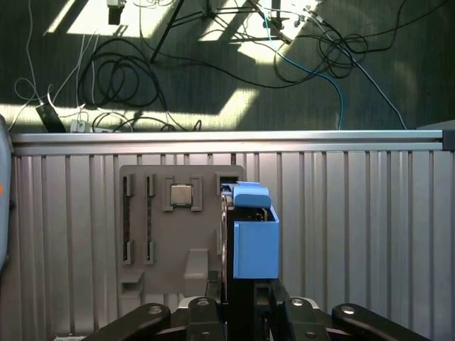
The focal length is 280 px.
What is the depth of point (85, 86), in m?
1.293
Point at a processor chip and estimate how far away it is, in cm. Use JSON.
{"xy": [181, 194], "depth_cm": 45.9}
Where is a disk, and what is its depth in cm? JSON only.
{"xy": [246, 244], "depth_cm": 11.6}
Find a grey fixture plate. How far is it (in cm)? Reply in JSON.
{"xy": [153, 277], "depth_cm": 47.0}
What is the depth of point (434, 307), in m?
0.508
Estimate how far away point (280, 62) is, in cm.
133.3
